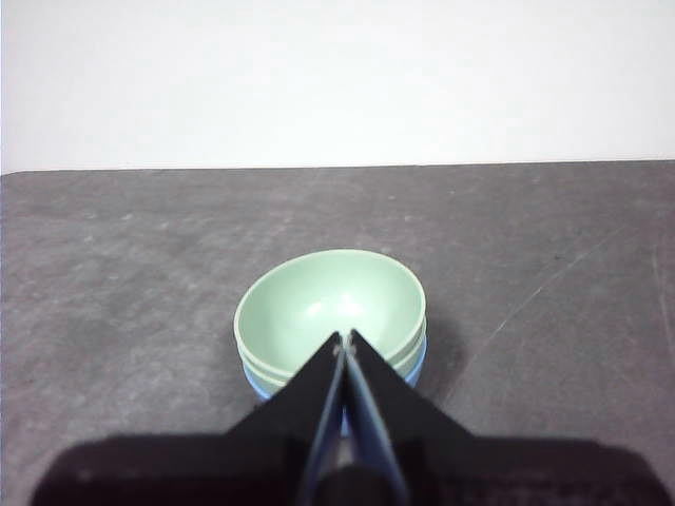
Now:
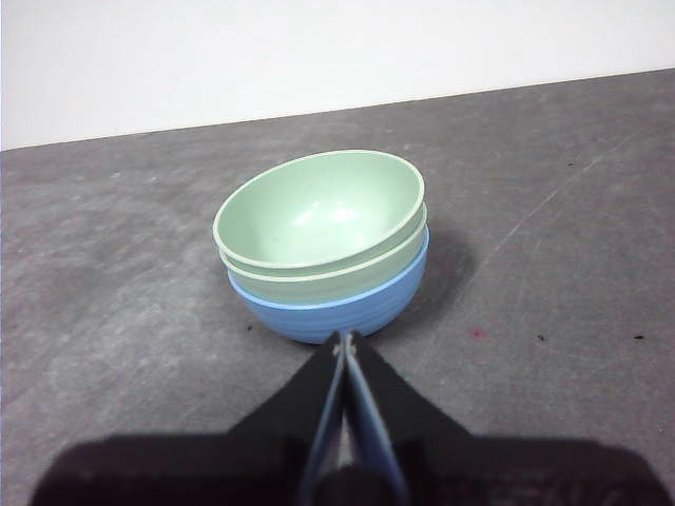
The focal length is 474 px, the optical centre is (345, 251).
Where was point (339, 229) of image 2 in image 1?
[343, 316]
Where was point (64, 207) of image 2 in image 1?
[77, 248]
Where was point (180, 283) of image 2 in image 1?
[191, 349]
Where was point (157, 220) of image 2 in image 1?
[168, 275]
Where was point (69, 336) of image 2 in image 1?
[85, 398]
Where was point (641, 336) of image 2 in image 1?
hidden
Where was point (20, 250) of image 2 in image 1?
[34, 294]
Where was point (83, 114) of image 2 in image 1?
[97, 147]
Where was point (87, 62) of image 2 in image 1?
[106, 100]
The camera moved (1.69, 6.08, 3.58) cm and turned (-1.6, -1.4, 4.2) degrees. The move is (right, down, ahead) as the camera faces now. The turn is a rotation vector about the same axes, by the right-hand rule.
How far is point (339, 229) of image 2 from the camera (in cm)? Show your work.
Same point in image 1: (343, 316)
Lens distortion: small
Without the rotation = (343, 316) rotated by (1.6, 1.4, -4.2) degrees = (359, 302)
Parallax in y = 302 - 229 = 73 px
Pixels from centre = 302 - 251 = 51 px
Depth = (focal length * move down - pixels from centre * move ahead) / parallax = (474 * 6.08 - 51 * 3.58) / 73 = (2881.92 - 182.58) / 73 = 2699.34 / 73 = 37.0 cm
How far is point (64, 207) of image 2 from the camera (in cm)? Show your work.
Same point in image 1: (77, 248)
Lens distortion: small
Without the rotation = (77, 248) rotated by (1.6, 1.4, -4.2) degrees = (92, 254)
Parallax in y = 254 - 207 = 47 px
Pixels from centre = 254 - 251 = 3 px
Depth = (focal length * move down - pixels from centre * move ahead) / parallax = (474 * 6.08 - 3 * 3.58) / 47 = (2881.92 - 10.74) / 47 = 2871.18 / 47 = 61.1 cm
